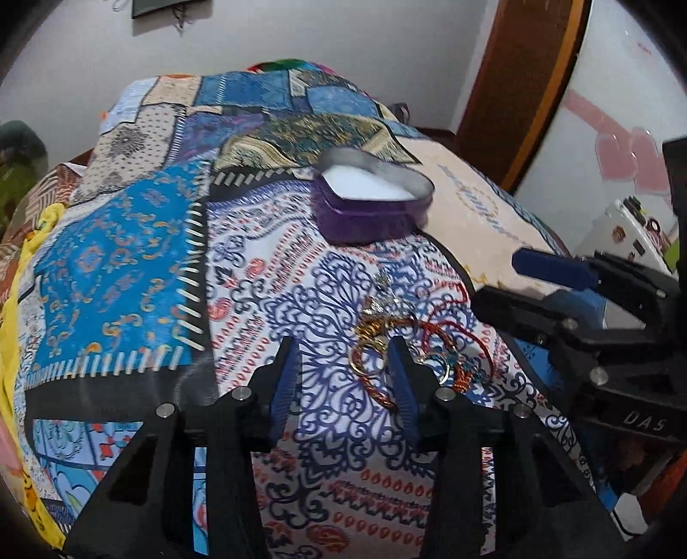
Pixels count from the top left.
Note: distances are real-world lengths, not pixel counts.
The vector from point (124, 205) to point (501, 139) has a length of 2.13 metres.
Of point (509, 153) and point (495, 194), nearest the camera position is point (495, 194).
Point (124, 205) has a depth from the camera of 0.19 metres.
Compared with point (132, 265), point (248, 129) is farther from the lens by 0.13 metres.
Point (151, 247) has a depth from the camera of 0.18 metres.
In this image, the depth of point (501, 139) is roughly 1.50 metres.
